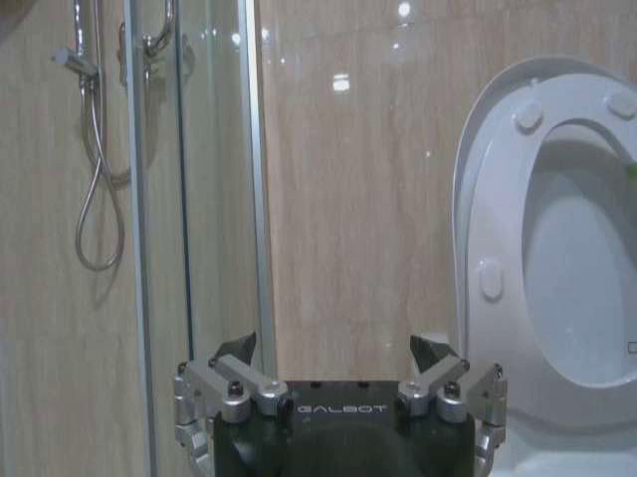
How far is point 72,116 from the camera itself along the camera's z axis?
967 mm

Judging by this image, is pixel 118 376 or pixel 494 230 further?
pixel 118 376

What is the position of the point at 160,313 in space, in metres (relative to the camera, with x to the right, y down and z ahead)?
(-0.203, 0.068, 0.414)

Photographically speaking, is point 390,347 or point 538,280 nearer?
point 538,280

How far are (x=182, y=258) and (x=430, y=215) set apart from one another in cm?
60.1

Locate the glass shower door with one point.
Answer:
(189, 198)

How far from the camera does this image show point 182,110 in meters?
0.493

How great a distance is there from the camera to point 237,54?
82.3 cm

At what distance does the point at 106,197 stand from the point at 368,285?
2.541ft

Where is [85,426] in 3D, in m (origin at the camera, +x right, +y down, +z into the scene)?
(-0.656, 0.389, 0.907)

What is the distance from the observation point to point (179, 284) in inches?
17.62

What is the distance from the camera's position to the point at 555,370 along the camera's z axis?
0.458 metres

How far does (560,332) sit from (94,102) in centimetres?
120.1

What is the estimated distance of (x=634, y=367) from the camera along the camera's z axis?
1.589ft

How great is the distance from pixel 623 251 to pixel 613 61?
0.473 m

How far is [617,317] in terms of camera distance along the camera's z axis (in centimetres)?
51.9

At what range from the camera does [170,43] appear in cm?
49.0

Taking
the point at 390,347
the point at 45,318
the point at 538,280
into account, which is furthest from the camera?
the point at 45,318
